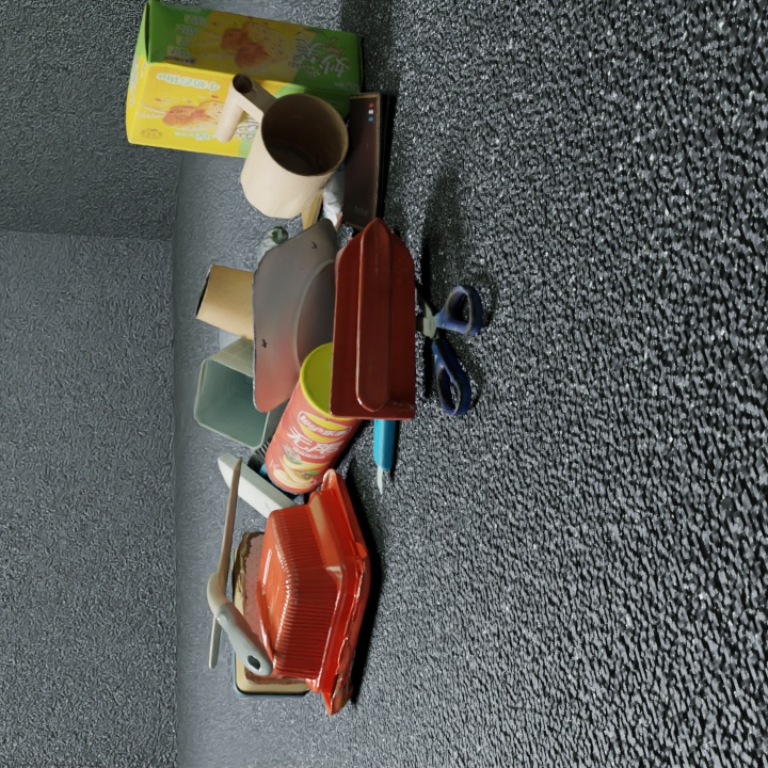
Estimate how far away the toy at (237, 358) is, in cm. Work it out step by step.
Edge pixels: (266, 234), (262, 448)
Physical size ≈ 26.5 cm
Size in pixels = sqrt((266 - 262)^2 + (448 - 234)^2) = 214 px
Focal length ≈ 980 px
Depth = focal length * physical size / size in pixels = 980 * 26.5 / 214 = 121.4 cm
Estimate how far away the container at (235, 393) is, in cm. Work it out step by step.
Edge pixels: (244, 338), (244, 446)
Physical size ≈ 12.2 cm
Size in pixels = 446 - 338 = 108 px
Depth = focal length * physical size / size in pixels = 980 * 12.2 / 108 = 110.7 cm
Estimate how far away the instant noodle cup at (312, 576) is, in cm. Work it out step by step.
Edge pixels: (331, 469), (301, 679)
Physical size ≈ 19.8 cm
Size in pixels = sqrt((331 - 301)^2 + (679 - 469)^2) = 212 px
Depth = focal length * physical size / size in pixels = 980 * 19.8 / 212 = 91.5 cm
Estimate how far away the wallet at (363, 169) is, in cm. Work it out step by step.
Edge pixels: (367, 93), (359, 230)
Physical size ≈ 12.4 cm
Size in pixels = sqrt((367 - 359)^2 + (230 - 93)^2) = 137 px
Depth = focal length * physical size / size in pixels = 980 * 12.4 / 137 = 88.7 cm
